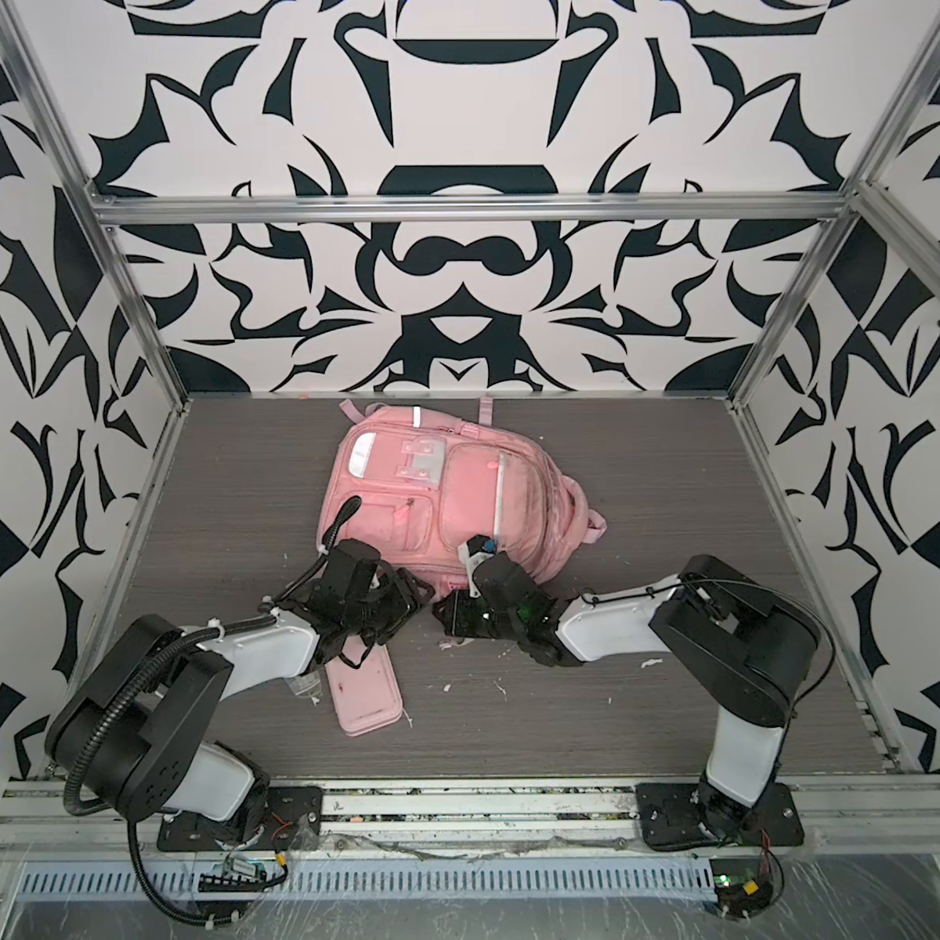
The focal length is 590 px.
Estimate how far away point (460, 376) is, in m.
1.259
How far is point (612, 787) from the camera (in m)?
0.791
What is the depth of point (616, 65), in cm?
81.5
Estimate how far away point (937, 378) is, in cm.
81.1
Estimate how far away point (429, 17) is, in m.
0.773
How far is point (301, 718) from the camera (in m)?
0.840
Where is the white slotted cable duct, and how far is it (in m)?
(595, 878), 0.718 m
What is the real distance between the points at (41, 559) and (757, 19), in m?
1.224
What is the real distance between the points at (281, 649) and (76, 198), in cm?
79.0
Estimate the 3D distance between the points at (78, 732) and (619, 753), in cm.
66.8
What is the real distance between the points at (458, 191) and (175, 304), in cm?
56.6
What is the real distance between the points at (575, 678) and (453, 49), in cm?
90.0
